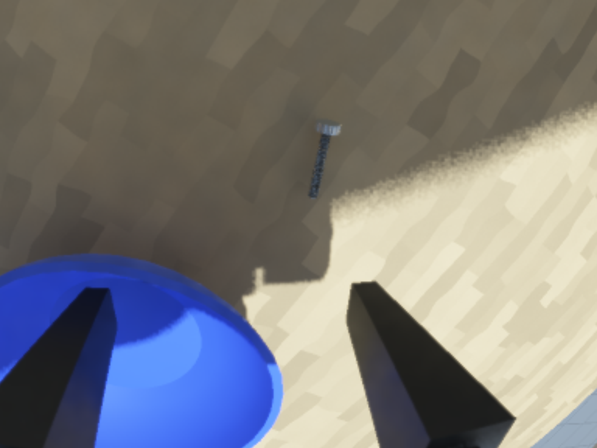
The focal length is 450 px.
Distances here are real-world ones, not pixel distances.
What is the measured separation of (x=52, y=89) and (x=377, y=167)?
0.099m

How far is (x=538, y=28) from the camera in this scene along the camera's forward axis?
12.3cm

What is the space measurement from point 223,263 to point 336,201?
42 millimetres

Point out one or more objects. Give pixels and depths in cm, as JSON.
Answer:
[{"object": "bowl", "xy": [159, 364], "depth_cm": 15.8}, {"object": "bolt", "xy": [322, 151], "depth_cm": 12.6}]

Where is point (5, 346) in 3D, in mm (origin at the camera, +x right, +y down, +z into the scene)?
(-100, 46, 129)

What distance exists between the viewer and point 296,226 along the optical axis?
0.142m

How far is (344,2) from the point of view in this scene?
0.111 m

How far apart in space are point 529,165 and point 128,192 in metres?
0.137

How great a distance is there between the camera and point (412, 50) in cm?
12.1

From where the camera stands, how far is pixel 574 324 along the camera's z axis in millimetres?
204

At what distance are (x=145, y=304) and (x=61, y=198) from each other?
0.148ft

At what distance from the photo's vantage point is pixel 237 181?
0.431ft

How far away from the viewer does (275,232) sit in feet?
0.467

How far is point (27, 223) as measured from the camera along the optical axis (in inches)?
4.94

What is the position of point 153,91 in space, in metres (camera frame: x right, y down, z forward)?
(-0.039, -0.036, 0.113)
